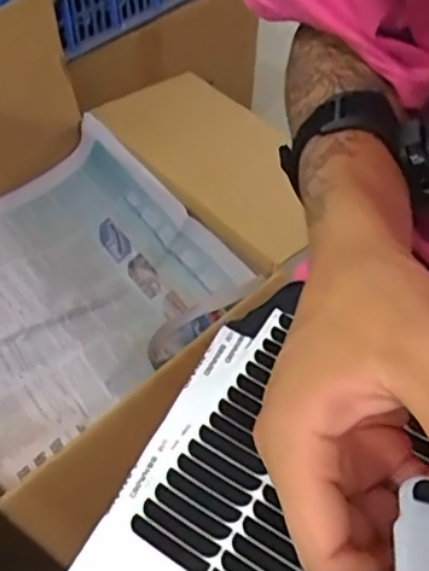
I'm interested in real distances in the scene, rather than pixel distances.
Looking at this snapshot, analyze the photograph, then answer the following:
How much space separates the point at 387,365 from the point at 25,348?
58.9 centimetres

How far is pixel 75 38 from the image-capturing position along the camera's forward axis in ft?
2.941

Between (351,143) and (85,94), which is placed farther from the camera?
(85,94)

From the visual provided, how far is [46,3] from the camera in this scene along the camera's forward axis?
75.1 cm

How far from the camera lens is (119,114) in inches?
34.33

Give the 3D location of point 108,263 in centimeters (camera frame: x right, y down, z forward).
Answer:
(-13.5, -2.7, 84.6)

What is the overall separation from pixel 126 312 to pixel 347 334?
1.984 ft

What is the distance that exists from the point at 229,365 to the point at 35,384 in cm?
42.3

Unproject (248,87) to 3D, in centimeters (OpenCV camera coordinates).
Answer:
(6.0, -35.6, 120.4)

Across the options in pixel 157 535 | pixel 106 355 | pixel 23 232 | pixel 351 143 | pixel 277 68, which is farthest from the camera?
pixel 277 68

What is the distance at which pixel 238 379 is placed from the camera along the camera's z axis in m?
0.345

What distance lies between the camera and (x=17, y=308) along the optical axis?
2.473ft

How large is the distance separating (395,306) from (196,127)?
823 millimetres

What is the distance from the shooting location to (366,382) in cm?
21.9

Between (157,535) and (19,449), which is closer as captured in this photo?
(157,535)

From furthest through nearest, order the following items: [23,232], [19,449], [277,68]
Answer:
[277,68], [23,232], [19,449]

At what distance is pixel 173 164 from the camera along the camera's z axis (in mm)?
979

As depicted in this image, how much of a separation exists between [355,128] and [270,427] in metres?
0.165

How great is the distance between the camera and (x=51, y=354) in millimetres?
756

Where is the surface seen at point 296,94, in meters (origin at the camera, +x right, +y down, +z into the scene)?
(0.046, -0.109, 0.382)

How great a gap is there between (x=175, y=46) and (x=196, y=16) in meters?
0.057

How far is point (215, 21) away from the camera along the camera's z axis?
1.077 m

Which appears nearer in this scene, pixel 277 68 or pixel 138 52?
pixel 138 52
